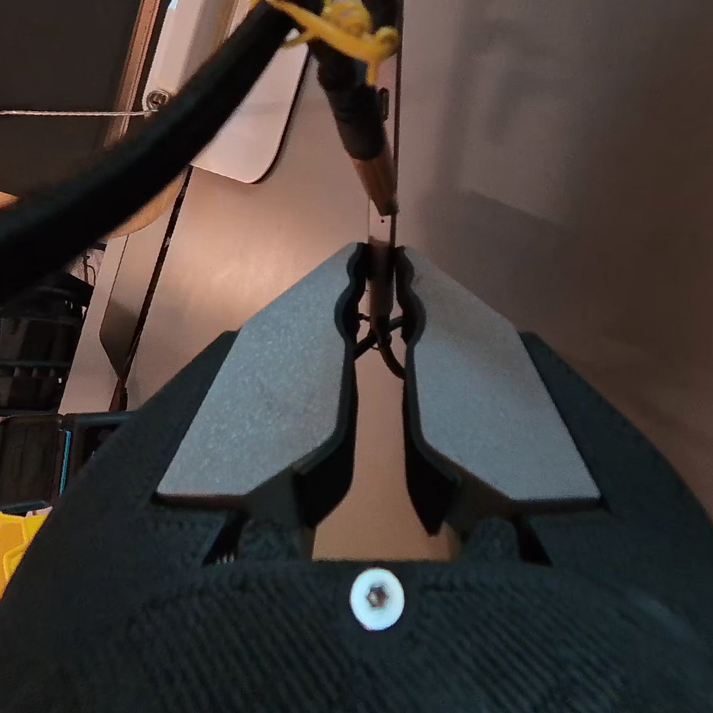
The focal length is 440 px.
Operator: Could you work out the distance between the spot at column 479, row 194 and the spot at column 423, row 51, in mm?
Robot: about 89 mm
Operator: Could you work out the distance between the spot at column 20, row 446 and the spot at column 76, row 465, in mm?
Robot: about 64 mm
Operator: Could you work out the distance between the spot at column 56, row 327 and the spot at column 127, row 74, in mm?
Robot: about 2092 mm
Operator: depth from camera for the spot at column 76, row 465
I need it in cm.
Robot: about 38.2 cm
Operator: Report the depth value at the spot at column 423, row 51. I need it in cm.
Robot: about 19.9 cm
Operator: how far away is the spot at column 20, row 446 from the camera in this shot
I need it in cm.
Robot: about 40.4 cm
